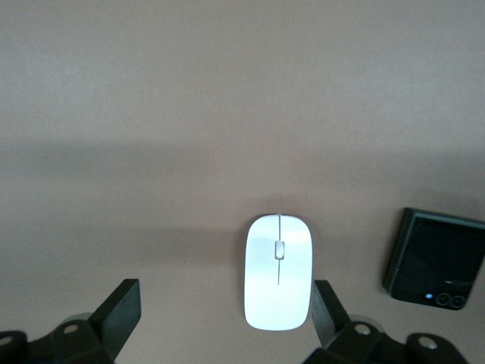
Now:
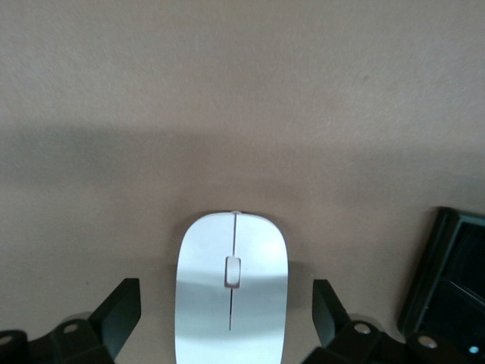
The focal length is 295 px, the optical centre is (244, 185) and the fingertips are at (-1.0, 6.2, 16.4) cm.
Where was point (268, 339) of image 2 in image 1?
[301, 290]
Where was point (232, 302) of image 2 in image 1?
[280, 267]
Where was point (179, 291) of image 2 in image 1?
[247, 261]
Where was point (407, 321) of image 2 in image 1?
[387, 280]
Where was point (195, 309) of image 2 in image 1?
[257, 270]
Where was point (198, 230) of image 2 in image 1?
[257, 227]
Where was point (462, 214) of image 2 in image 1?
[416, 212]
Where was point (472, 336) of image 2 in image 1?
[427, 287]
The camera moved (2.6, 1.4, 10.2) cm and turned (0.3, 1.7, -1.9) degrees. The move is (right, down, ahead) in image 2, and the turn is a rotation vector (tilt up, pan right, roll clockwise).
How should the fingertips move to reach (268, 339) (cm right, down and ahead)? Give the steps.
In image 1: (301, 290)
Lens distortion: small
With the camera's turn undone = (301, 290) rotated by (-0.3, -1.7, 1.9) degrees = (289, 293)
Parallax in y = 293 - 339 = -46 px
Pixels from centre = 293 - 185 = 108 px
Depth = (focal length × move down - pixels from centre × move ahead) / parallax = (295 × 1.4 - 108 × 10.2) / (-46) = (413 - 1101.6) / (-46) = -688.6 / (-46) = 15.0 cm
Right of the camera = (x - centre x) × depth / focal length = (268 - 244) × 15.0 / 295 = 1.2 cm
Down from the camera = (y - centre y) × depth / focal length = (339 - 185) × 15.0 / 295 = 7.8 cm
From the fingertips = (right, down, depth) - fingertips = (1.2, 7.8, 15.0) - (-1.0, 6.2, 16.4) = (2.2, 1.6, -1.4) cm
Between the fingers? maybe
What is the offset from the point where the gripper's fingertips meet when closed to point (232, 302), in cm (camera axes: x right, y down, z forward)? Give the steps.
In image 1: (280, 267)
Lens distortion: small
With the camera's turn undone = (280, 267) rotated by (-0.3, -1.7, 1.9) degrees = (268, 269)
Parallax in x = 268 - 232 = 36 px
Pixels from centre = 268 - 244 = 24 px
Depth = (focal length × move right - pixels from centre × move ahead) / parallax = (295 × 2.6 - 24 × 10.2) / 36 = (767 - 244.8) / 36 = 522.2 / 36 = 14.5 cm
Right of the camera = (x - centre x) × depth / focal length = (232 - 244) × 14.5 / 295 = -0.6 cm
Down from the camera = (y - centre y) × depth / focal length = (302 - 185) × 14.5 / 295 = 5.8 cm
From the fingertips = (right, down, depth) - fingertips = (-0.6, 5.8, 14.5) - (-1.0, 6.2, 16.4) = (0.4, -0.4, -1.9) cm
Between the fingers? yes
